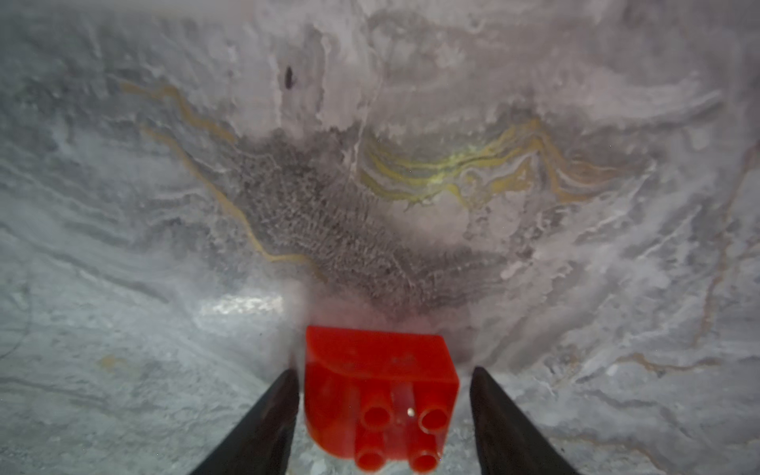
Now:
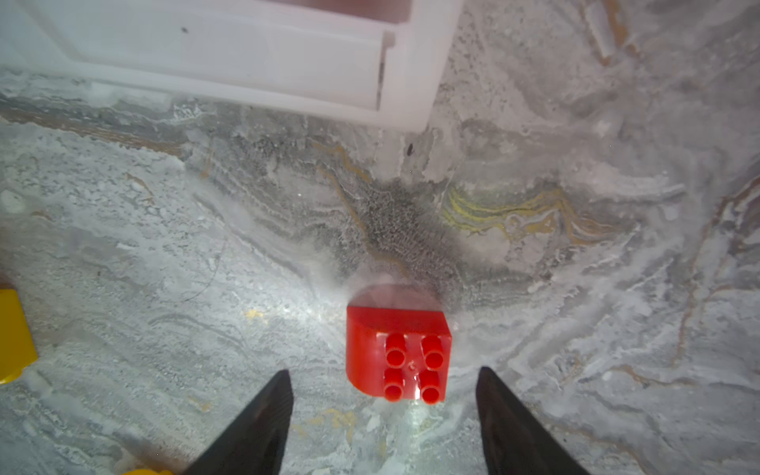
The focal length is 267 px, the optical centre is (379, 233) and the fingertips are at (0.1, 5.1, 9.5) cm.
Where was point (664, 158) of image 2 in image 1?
[693, 51]
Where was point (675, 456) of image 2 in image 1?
[694, 445]
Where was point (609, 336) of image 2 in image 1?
[615, 321]
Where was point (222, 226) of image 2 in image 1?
[15, 242]
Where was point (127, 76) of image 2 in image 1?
out of view
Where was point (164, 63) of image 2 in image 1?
out of view
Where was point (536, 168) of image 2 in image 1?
[499, 87]
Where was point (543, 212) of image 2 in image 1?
[514, 159]
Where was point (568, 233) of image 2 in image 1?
[553, 187]
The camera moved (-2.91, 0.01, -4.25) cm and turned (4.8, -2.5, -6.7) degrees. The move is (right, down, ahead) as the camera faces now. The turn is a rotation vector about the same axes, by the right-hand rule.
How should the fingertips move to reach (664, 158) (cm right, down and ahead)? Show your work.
Same point in image 1: (693, 51)
Lens distortion: small
Corrected for the turn = (693, 51) rotated by (-4.8, 2.5, 6.7) degrees = (725, 111)
Shift in x = 725 - 664 = 61 px
Pixels from centre = 725 - 379 = 346 px
Depth = (focal length * move right - pixels from centre * move ahead) / shift = (267 * (-2.91) - 346 * (-4.25)) / 61 = (-776.97 - (-1470.5)) / 61 = 693.53 / 61 = 11.4 cm
Right of the camera ≈ 12.2 cm
Down from the camera ≈ -3.0 cm
Offset = (right, down, depth) - fingertips = (12.2, -3.0, 11.4) - (0.1, 5.1, 9.5) = (12.1, -8.1, 1.9) cm
Between the fingers? no
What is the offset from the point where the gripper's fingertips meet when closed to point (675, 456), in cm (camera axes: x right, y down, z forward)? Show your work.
Same point in image 1: (694, 445)
Lens distortion: small
Corrected for the turn = (694, 445) rotated by (-4.8, 2.5, 6.7) degrees = (720, 541)
Shift in y = 541 - 456 = 85 px
Pixels from centre = 541 - 233 = 308 px
Depth = (focal length * move down - pixels from centre * move ahead) / shift = (267 * 0.01 - 308 * (-4.25)) / 85 = (2.67 - (-1309)) / 85 = 1311.67 / 85 = 15.4 cm
Right of the camera ≈ 17.1 cm
Down from the camera ≈ 12.0 cm
Offset = (right, down, depth) - fingertips = (17.1, 12.0, 15.4) - (0.1, 5.1, 9.5) = (17.0, 6.9, 5.9) cm
Between the fingers? no
